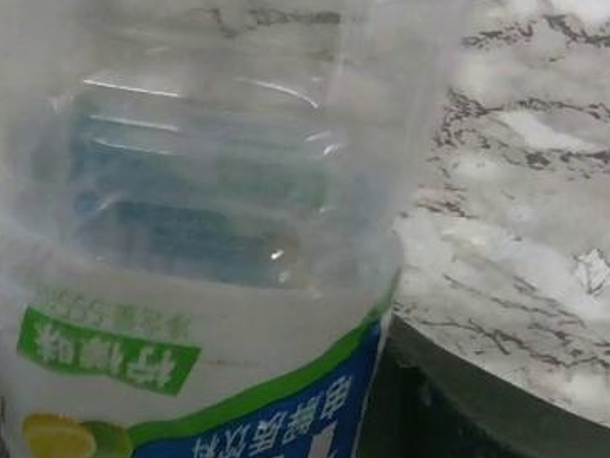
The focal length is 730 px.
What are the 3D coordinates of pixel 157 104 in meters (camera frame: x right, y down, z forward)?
(-0.030, -0.026, 0.146)

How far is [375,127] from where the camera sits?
0.153m

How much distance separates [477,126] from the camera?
0.506ft

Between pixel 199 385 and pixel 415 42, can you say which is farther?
pixel 415 42

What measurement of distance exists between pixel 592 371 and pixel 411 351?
0.308 feet

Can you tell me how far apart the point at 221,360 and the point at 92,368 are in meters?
0.018

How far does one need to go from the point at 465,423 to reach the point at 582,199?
95mm

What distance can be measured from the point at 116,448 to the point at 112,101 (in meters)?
0.074

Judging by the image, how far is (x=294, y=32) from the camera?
143 mm

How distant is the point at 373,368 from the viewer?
0.115 m

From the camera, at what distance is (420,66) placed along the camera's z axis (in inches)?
5.82

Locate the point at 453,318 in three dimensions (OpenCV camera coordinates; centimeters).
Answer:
(3.4, 2.1, 17.6)

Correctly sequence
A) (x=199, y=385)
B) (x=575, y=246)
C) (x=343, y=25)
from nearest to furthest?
(x=199, y=385), (x=343, y=25), (x=575, y=246)

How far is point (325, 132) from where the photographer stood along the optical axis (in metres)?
0.152

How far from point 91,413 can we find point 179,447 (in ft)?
0.043

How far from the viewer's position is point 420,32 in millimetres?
145

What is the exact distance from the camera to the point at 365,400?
0.384ft

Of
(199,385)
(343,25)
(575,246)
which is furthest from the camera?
(575,246)

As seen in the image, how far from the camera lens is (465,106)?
0.500 ft

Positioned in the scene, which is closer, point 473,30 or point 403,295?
point 473,30

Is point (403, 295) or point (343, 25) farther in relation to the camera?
point (403, 295)

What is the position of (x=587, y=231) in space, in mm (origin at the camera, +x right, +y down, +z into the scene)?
(61, 0, 167)

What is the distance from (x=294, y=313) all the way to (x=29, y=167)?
8.1 centimetres
